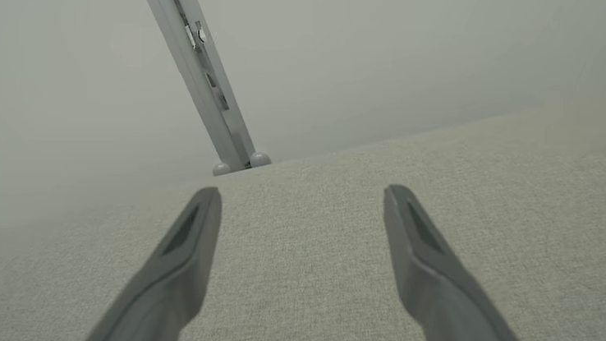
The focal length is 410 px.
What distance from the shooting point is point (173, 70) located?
2.293 ft

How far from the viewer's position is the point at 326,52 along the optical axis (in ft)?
2.200

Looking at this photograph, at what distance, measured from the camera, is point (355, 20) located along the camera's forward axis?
2.092 feet

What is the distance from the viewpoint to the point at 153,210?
45.3 centimetres

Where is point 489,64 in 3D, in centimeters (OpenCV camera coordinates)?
(30.4, -17.3, 65.8)

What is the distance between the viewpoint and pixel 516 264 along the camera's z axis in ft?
0.870

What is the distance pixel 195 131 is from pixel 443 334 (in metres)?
0.734

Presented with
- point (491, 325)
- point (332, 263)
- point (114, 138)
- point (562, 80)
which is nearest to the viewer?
point (491, 325)

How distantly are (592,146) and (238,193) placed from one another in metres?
0.337

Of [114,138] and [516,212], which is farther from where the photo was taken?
[114,138]

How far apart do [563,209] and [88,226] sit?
0.475 m

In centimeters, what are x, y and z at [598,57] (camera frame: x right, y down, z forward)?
(46.9, -17.9, 63.5)

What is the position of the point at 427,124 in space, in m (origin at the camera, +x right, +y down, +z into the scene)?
(0.221, -0.083, 0.724)

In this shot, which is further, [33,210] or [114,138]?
[33,210]

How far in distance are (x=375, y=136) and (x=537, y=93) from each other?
0.908 ft

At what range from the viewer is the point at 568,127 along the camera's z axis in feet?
1.265

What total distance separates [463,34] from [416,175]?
1.205ft

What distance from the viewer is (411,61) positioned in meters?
0.666

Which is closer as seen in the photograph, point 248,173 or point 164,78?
point 248,173

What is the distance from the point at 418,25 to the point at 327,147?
26.7 centimetres

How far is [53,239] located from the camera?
46.2 cm

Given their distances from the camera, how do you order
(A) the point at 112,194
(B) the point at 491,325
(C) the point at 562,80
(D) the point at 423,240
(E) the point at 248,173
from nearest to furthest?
(B) the point at 491,325 → (D) the point at 423,240 → (E) the point at 248,173 → (C) the point at 562,80 → (A) the point at 112,194

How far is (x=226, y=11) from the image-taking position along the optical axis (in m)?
0.648
